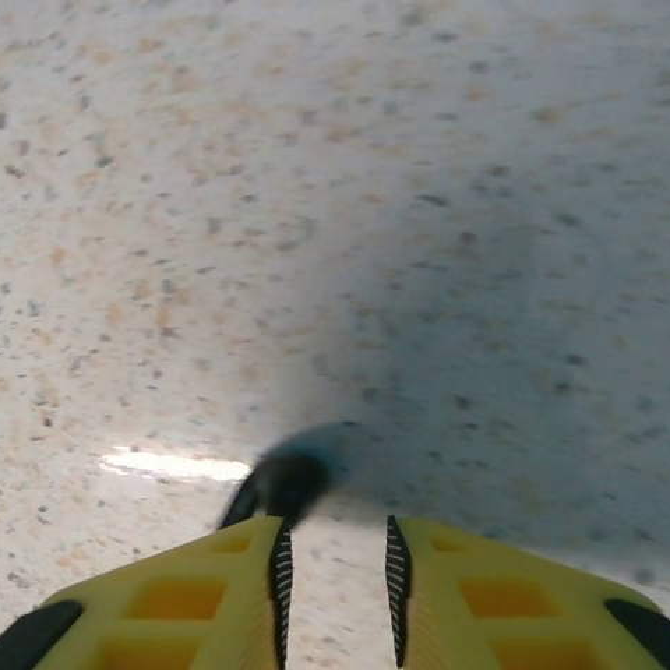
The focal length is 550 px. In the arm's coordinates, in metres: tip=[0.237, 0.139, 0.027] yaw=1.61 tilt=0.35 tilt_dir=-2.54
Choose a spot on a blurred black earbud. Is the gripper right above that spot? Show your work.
Blurred black earbud: pixel (286, 482)
Going straight down, the gripper lands at: (355, 497)
Offset right in the picture ≈ -0.013 m
Offset up in the picture ≈ 0.005 m
Picture right, in the arm's axes = (cos(yaw), sin(yaw)) = (cos(1.61), sin(1.61)) = (-0.039, 0.999)
Picture up, in the arm's axes = (-sin(yaw), cos(yaw)) = (-0.999, -0.039)
Move = offset right * picture right + offset up * picture up = -0.013 * (-0.039, 0.999) + 0.005 * (-0.999, -0.039) = (-0.004, -0.013) m
New position = tip + move = (0.237, 0.139) + (-0.004, -0.013) = (0.233, 0.126) m
Length of the move = sqrt((-0.004)^2 + (-0.013)^2) = 0.014 m
Lined up (within 0.02 m)? 0.014 < 0.02, so yes
